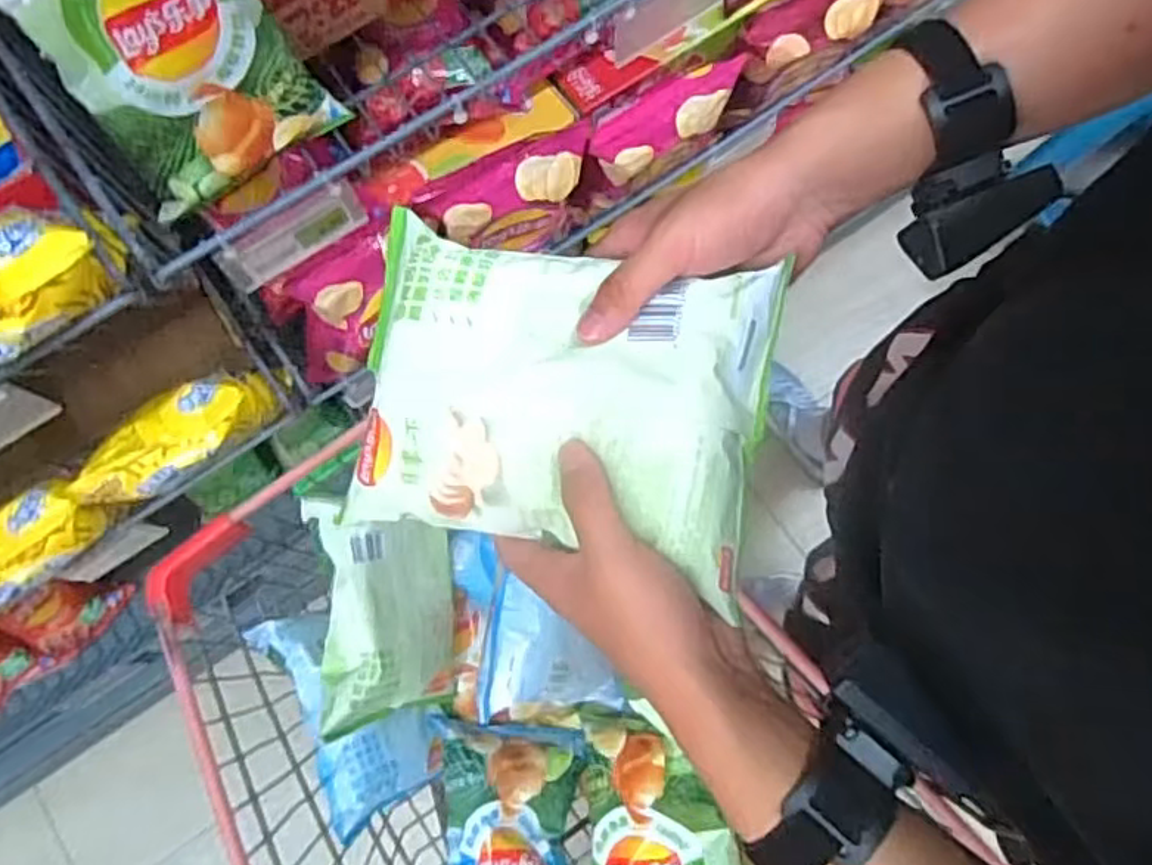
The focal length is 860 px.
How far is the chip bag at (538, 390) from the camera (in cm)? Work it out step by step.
Edges: (371, 367), (762, 430)
Physical span: about 19.3 cm
Span in the image = sqrt((762 - 371)^2 + (430 - 367)^2) = 396 px
Depth = focal length * physical span / span in the image = 860 * 19.3 / 396 = 41.9 cm
